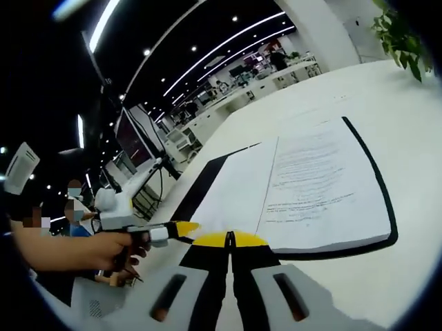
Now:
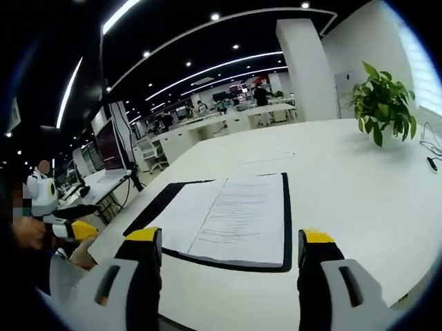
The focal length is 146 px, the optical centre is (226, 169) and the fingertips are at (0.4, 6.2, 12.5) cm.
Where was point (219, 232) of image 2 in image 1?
[291, 205]
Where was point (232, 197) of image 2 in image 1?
[293, 155]
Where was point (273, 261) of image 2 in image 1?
[378, 233]
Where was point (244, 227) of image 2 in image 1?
[325, 190]
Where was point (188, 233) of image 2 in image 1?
[249, 215]
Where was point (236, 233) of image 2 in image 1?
[317, 201]
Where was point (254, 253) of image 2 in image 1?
[354, 226]
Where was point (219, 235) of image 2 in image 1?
[293, 209]
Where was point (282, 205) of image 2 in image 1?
[361, 150]
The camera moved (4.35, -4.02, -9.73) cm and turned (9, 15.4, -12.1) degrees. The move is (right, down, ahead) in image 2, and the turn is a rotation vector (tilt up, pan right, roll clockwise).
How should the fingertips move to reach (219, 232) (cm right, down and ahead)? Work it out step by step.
In image 1: (291, 205)
Lens distortion: too large to triangulate
Depth ≈ 29.1 cm
Right of the camera ≈ -1.6 cm
Down from the camera ≈ 13.6 cm
From the fingertips = (right, down, depth) - fingertips = (-1.6, 13.6, 29.1) - (0.4, 6.2, 12.5) = (-2.0, 7.4, 16.6) cm
Between the fingers? no
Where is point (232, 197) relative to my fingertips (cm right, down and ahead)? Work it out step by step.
In image 1: (293, 155)
Lens distortion: too large to triangulate
Depth ≈ 39.3 cm
Right of the camera ≈ 1.6 cm
Down from the camera ≈ 7.7 cm
From the fingertips = (right, down, depth) - fingertips = (1.6, 7.7, 39.3) - (0.4, 6.2, 12.5) = (1.2, 1.5, 26.8) cm
Between the fingers? no
